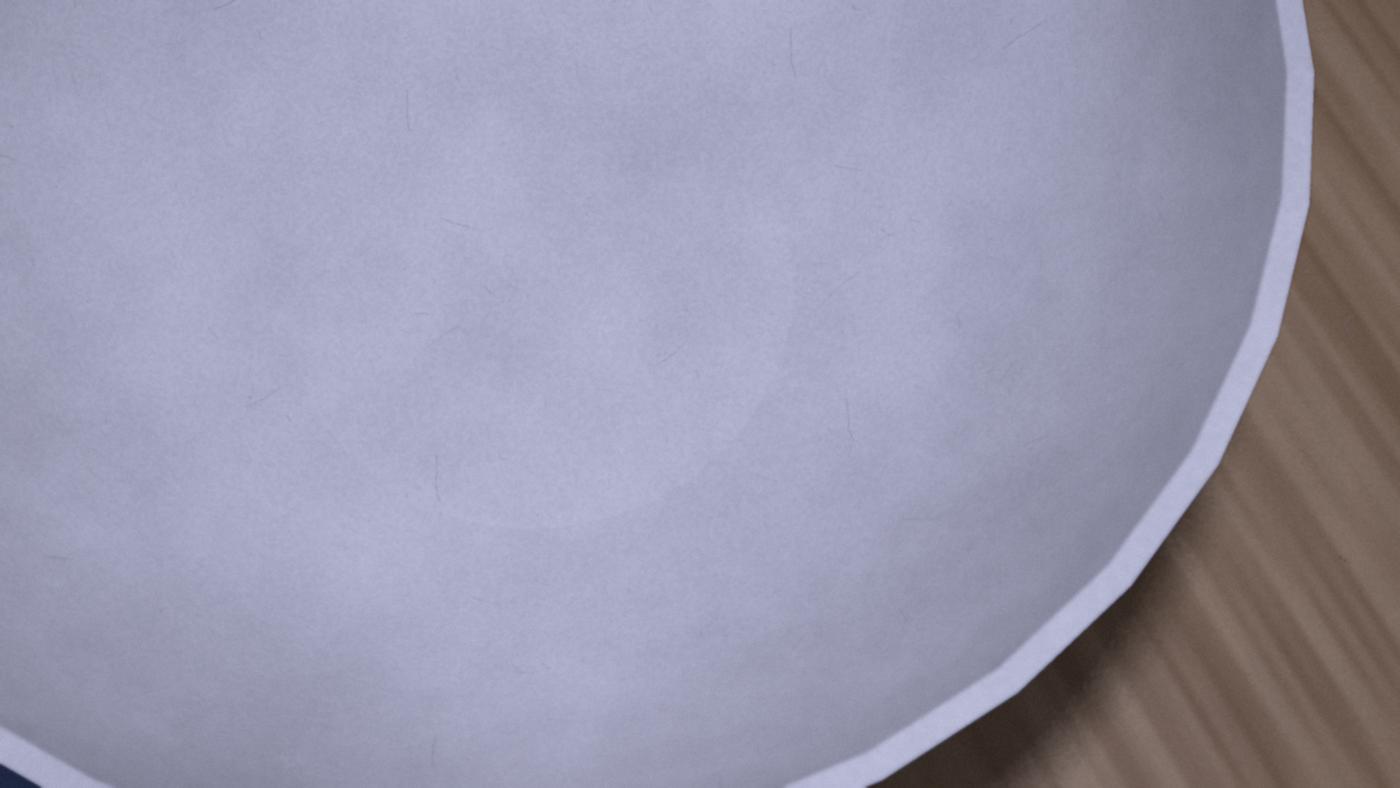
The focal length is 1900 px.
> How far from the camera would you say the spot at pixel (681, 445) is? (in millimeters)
276
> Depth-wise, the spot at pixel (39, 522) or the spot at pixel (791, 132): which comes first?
spot at pixel (39, 522)
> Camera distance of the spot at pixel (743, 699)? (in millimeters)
238
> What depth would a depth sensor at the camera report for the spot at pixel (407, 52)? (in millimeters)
296
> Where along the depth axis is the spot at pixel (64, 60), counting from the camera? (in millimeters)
272
